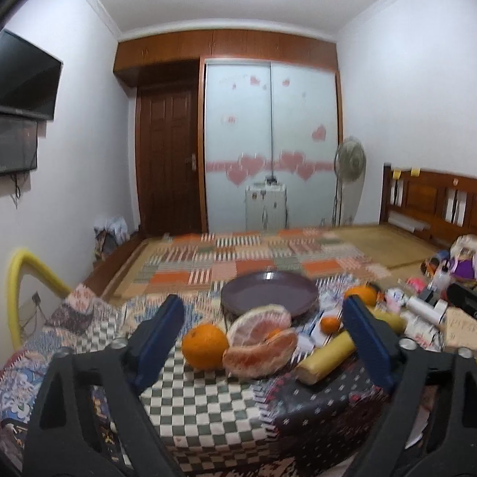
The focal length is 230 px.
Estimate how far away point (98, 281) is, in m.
0.710
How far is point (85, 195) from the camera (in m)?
1.436
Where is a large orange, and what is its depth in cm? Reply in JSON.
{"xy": [205, 343], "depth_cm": 25.3}
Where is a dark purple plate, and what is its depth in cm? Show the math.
Position in the image: (291, 290)
Edges: (221, 292), (317, 294)
Size in the image = √((317 - 221)² + (294 - 292)²) = 96 px
Physical size ≈ 19.1 cm
Depth = focal length × physical size / size in the image = 230 × 19.1 / 96 = 45.8 cm
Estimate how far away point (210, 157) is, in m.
2.111
